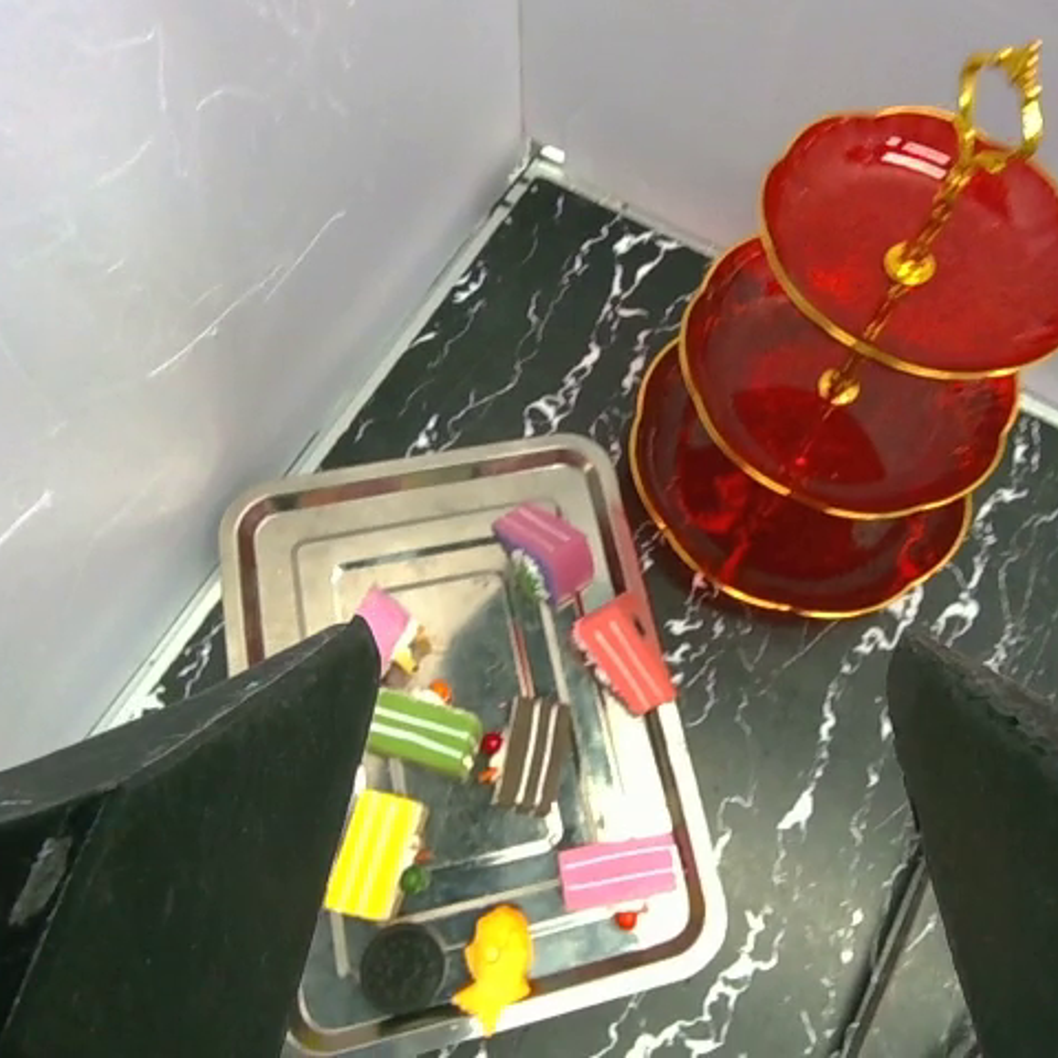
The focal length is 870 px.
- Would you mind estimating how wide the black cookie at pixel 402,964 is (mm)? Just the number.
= 45
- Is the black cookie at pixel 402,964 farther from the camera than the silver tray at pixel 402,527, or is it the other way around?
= silver tray
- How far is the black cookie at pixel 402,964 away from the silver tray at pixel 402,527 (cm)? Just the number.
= 26.1
